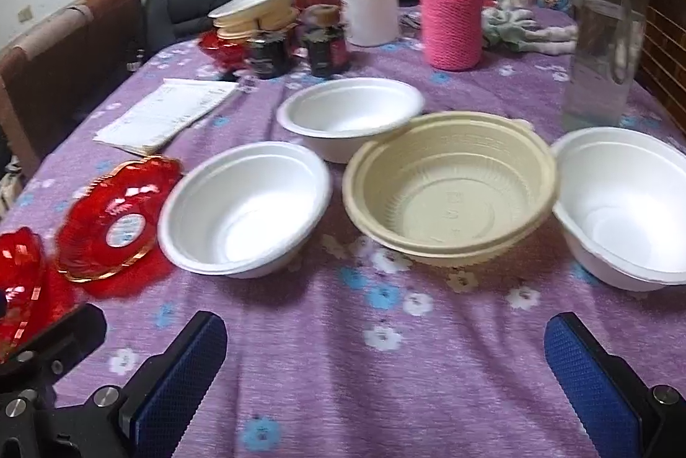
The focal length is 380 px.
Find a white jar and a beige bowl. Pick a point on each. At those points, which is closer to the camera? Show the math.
White jar: at (369, 9), depth ≈ 50.8 cm
Beige bowl: at (449, 189), depth ≈ 30.5 cm
Comparison: 30.5 < 50.8
Closer: beige bowl
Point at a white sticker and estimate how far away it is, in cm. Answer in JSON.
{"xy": [126, 231], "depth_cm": 30.7}
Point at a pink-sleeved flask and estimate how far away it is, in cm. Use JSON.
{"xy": [449, 22], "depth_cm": 41.6}
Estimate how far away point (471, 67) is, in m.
0.463
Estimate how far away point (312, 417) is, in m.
0.185
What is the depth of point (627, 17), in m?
0.242
